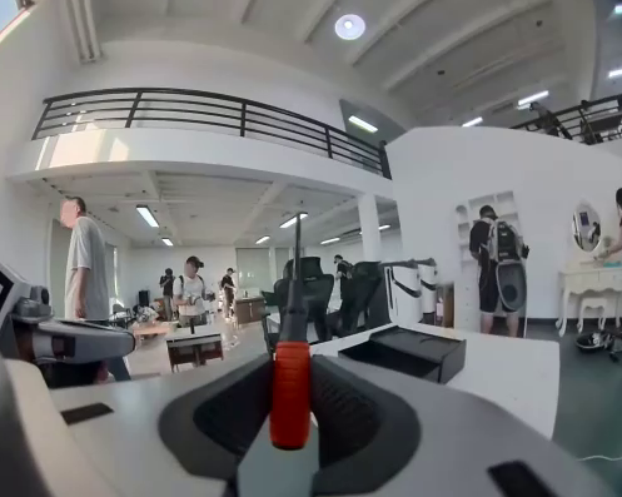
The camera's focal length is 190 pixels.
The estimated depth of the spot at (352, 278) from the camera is 1.63 m.
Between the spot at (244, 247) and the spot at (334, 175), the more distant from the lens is the spot at (244, 247).
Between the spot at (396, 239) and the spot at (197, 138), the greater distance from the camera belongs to the spot at (396, 239).
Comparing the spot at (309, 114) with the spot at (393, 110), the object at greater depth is the spot at (393, 110).
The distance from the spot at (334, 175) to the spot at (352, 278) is 1.86 m.
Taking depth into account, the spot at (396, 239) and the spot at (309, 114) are 4.12 m apart.
